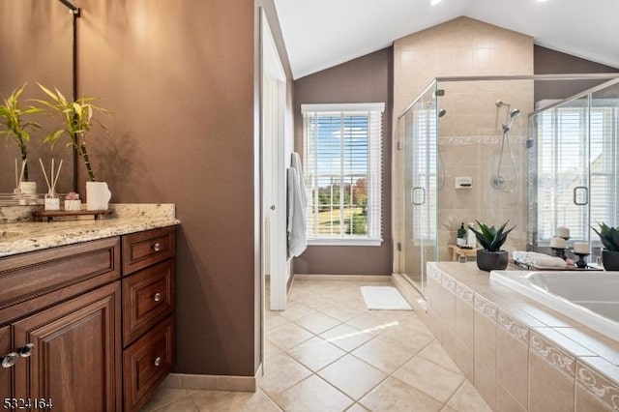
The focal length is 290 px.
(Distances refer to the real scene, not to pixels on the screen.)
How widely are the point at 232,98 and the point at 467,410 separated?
1922mm

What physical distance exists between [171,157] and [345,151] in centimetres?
229

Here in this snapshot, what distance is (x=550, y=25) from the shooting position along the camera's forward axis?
2.92 meters

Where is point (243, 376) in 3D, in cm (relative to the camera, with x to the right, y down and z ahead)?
(-35, 90, 151)

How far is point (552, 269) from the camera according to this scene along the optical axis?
1.96 metres

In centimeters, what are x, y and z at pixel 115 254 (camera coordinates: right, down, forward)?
(-75, 19, 111)

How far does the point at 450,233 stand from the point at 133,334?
277 cm

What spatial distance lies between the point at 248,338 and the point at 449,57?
11.4 ft

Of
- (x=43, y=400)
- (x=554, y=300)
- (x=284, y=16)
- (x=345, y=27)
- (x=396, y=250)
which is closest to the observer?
(x=43, y=400)

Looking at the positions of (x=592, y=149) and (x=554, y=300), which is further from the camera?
(x=592, y=149)

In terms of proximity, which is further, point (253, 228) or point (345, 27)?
point (345, 27)

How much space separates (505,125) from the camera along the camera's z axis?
2986mm

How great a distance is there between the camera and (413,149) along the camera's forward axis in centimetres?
295

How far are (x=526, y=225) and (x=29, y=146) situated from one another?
3.89m

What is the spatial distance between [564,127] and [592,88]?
38cm

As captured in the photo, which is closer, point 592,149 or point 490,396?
point 490,396

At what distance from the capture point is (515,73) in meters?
3.17

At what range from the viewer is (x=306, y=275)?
349 centimetres

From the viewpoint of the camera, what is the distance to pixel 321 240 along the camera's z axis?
11.4 feet

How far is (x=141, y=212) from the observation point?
1.54m

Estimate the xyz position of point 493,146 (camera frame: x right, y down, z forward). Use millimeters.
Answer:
(1899, -613, 2955)

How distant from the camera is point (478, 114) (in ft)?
9.68

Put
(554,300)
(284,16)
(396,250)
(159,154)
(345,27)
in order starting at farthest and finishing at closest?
(396,250), (345,27), (284,16), (159,154), (554,300)
